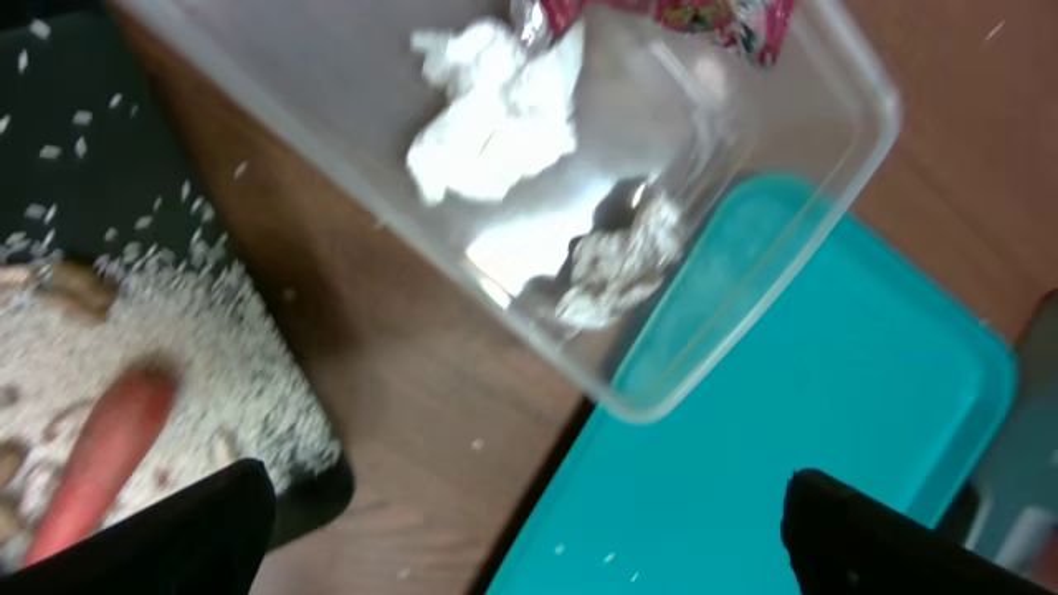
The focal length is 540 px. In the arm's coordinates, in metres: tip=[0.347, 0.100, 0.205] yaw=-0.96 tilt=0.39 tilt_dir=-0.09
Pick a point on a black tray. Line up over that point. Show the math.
Black tray: pixel (75, 151)
Going straight down, the gripper lands at: (429, 300)
Offset right in the picture ≈ -0.161 m
Offset up in the picture ≈ 0.076 m
Picture right, in the arm's axes = (cos(yaw), sin(yaw)) = (cos(-0.96), sin(-0.96)) = (0.574, -0.819)
Picture up, in the arm's axes = (-sin(yaw), cos(yaw)) = (0.819, 0.574)
Move = offset right × picture right + offset up × picture up = -0.161 × (0.574, -0.819) + 0.076 × (0.819, 0.574) = (-0.030, 0.175) m
Goal = tip + move = (0.347, 0.100) + (-0.030, 0.175) = (0.317, 0.275) m
Length of the move = √((-0.030)² + 0.175²) = 0.178 m
Lined up already (within 0.02 m)? 0.178 ≥ 0.02, so no
